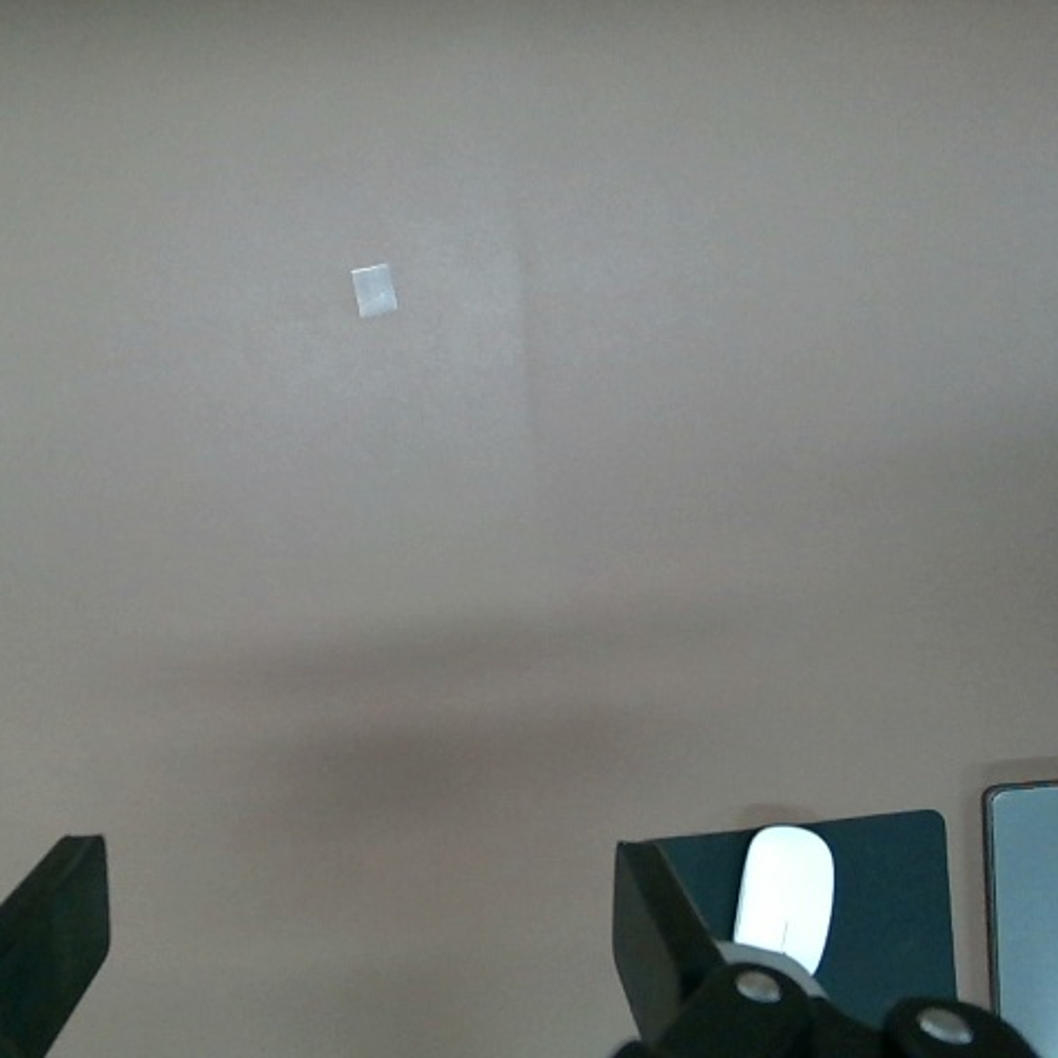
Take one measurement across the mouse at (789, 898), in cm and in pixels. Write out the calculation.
Physical size: about 6.2 cm
Opposite edges: (739, 890), (833, 905)
Apparent size = sqrt((833 - 739)^2 + (905 - 890)^2) = 95 px
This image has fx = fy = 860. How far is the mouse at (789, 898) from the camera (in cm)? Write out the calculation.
Depth = focal length * physical size / apparent size = 860 * 6.2 / 95 = 56.1 cm
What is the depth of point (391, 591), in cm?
56.8
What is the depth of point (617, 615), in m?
0.566
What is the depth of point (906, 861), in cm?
57.2
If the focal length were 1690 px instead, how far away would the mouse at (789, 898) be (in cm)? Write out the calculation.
Depth = focal length * physical size / apparent size = 1690 * 6.2 / 95 = 110.3 cm
